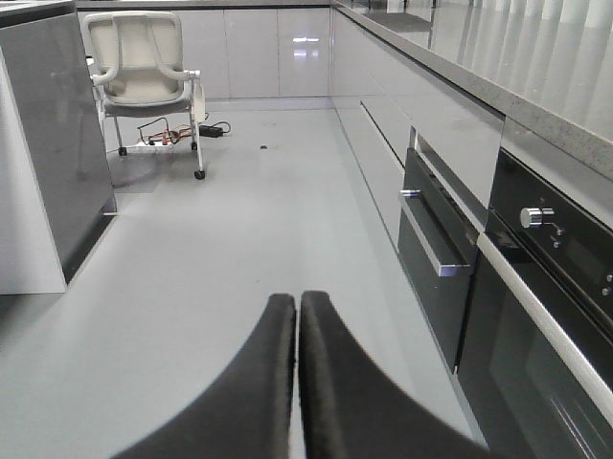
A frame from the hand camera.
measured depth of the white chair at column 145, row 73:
233.7 centimeters
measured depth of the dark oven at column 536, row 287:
73.6 centimeters
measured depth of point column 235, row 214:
220.2 centimeters
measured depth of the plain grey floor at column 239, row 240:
198.6 centimeters
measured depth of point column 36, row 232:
159.9 centimeters
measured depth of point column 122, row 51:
224.8 centimeters
